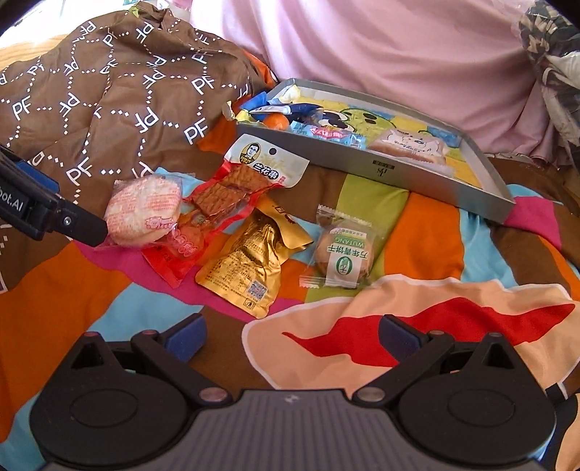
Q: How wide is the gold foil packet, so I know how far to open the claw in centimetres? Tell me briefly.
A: It's about 5.5 centimetres across.
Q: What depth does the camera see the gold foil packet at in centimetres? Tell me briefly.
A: The gold foil packet sits about 20.2 centimetres away.
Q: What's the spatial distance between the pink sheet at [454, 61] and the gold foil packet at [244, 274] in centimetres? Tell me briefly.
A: My estimate is 53.7 centimetres.
